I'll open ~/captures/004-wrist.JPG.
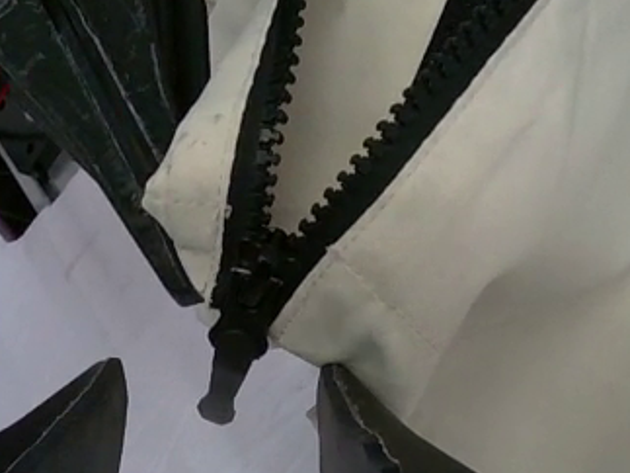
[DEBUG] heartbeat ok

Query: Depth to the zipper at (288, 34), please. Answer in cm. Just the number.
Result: 14.1
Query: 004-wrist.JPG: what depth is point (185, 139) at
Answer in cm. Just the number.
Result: 13.2
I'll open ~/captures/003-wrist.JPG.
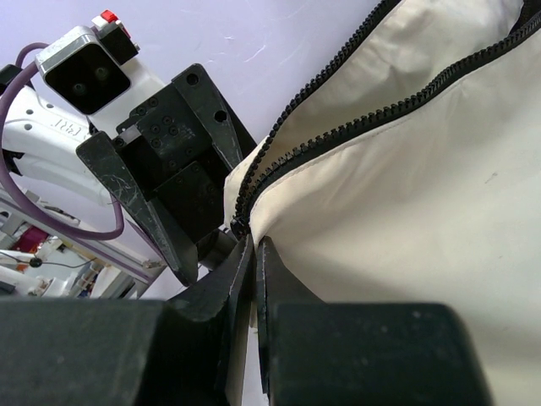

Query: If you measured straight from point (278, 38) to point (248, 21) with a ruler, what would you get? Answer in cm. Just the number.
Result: 7.2
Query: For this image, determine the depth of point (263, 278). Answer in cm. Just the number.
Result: 9.5
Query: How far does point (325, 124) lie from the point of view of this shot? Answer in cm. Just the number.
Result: 15.9
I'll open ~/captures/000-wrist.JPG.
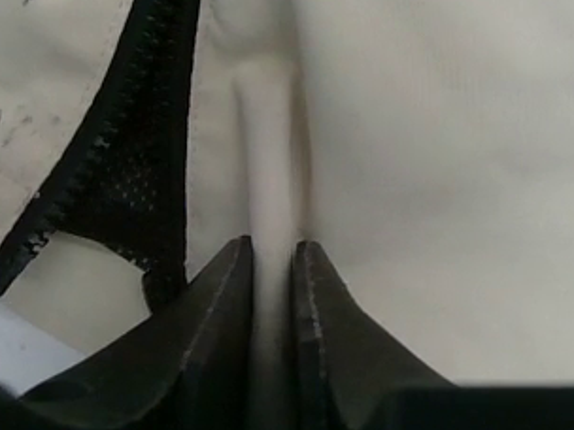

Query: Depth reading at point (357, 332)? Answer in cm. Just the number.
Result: 9.8
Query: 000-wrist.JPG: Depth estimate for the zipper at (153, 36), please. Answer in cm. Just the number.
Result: 14.2
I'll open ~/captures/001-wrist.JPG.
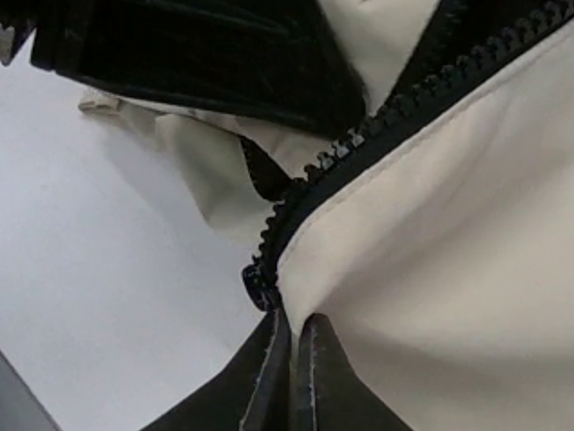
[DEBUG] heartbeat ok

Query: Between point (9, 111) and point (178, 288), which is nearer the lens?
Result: point (178, 288)
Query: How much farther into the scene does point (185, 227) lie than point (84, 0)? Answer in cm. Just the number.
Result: 16.5
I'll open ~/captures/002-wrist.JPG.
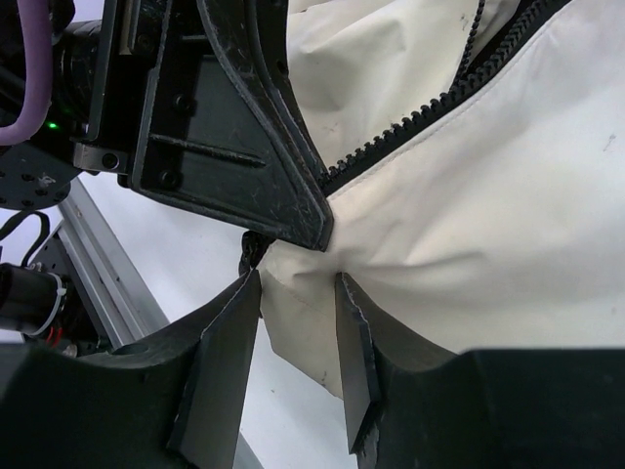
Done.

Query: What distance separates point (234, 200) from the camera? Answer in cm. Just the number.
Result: 13.9
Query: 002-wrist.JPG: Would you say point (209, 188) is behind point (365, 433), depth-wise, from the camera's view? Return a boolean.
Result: true
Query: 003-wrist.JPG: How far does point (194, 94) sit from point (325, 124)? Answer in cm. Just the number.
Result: 9.8
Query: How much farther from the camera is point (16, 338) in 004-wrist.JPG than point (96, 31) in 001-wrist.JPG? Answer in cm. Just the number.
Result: 22.2
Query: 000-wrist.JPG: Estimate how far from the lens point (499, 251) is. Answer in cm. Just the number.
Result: 15.1
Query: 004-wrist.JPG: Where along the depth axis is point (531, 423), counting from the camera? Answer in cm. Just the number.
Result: 24.9
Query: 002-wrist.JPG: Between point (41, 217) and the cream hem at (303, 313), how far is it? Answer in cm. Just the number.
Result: 48.6
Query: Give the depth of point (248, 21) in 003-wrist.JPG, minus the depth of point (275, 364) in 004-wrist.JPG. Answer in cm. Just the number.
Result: 38.7
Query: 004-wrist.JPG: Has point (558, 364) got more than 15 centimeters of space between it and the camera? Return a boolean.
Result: true
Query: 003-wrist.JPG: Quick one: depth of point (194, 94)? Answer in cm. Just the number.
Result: 21.3
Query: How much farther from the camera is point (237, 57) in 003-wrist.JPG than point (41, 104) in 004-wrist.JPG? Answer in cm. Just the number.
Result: 57.8
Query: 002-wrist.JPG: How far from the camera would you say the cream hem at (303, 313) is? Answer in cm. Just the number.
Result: 15.7
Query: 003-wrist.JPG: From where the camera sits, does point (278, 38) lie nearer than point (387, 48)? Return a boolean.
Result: false
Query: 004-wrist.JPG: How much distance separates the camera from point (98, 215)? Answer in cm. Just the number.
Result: 37.2
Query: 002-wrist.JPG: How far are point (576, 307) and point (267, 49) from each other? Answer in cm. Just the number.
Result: 18.2
